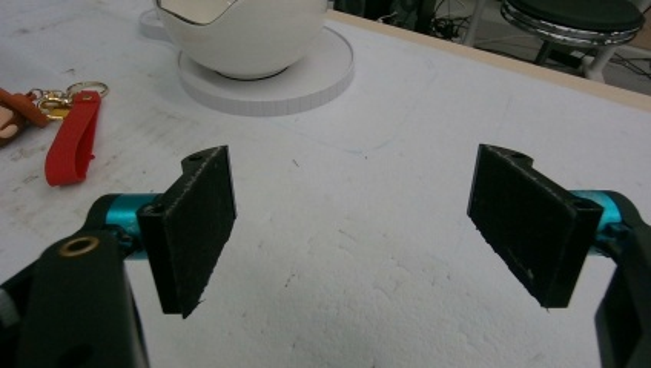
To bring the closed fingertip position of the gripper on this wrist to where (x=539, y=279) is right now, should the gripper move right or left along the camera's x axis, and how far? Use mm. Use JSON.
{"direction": "right", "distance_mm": 44}

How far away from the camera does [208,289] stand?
0.174m

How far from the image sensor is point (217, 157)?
0.101 metres

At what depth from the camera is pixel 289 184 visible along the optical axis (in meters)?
0.224

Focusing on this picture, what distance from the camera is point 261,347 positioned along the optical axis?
0.509ft

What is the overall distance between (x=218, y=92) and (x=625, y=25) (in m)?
0.945

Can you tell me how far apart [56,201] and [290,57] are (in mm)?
191

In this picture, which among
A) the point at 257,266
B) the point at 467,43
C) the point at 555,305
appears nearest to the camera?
the point at 555,305

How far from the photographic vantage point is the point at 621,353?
2.48 inches

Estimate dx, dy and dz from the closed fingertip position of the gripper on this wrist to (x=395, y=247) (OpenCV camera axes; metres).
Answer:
(0.032, 0.031, 0.082)

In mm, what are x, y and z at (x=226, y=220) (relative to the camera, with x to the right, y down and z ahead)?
(-31, 12, 106)

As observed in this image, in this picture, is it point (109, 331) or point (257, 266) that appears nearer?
point (109, 331)

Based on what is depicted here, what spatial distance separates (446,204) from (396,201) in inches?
1.26

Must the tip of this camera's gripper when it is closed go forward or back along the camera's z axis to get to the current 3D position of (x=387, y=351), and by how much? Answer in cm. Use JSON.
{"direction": "forward", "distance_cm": 4.3}

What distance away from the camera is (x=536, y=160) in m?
0.249

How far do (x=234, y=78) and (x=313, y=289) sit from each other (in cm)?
19.6

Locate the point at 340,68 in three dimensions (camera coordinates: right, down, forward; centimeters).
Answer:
(1.4, -10.5, 30.3)

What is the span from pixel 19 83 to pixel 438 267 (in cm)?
37.8

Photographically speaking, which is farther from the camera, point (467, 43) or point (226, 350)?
point (467, 43)

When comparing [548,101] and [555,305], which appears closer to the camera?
[555,305]

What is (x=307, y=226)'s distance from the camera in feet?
0.664

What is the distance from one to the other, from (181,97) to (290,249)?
0.182m

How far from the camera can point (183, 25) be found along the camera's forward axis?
0.762ft

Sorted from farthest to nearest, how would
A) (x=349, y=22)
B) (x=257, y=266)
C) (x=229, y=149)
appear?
1. (x=349, y=22)
2. (x=229, y=149)
3. (x=257, y=266)

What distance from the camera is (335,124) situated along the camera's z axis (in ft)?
0.884

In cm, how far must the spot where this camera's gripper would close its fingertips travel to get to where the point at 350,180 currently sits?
11.7

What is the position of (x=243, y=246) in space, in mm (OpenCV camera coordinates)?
(-47, 36, 192)
